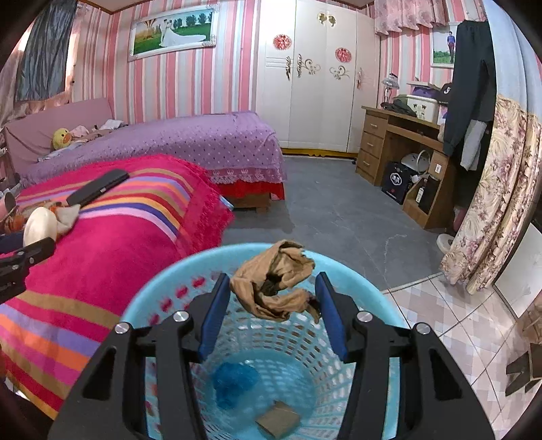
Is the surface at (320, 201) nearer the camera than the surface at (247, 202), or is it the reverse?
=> the surface at (247, 202)
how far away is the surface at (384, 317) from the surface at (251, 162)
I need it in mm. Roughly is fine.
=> about 974 mm
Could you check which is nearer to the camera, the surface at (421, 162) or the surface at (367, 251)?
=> the surface at (367, 251)
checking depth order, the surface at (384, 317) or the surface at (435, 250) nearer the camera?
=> the surface at (384, 317)
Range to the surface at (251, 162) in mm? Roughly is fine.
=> about 1029 mm
